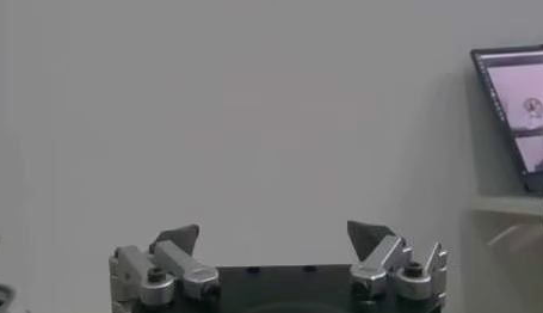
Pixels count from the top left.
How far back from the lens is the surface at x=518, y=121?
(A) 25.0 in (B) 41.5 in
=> A
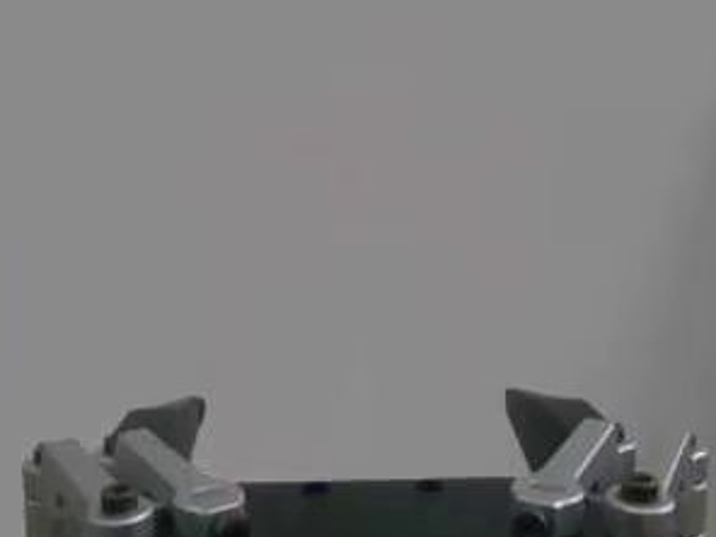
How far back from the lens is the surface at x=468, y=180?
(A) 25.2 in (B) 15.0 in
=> A
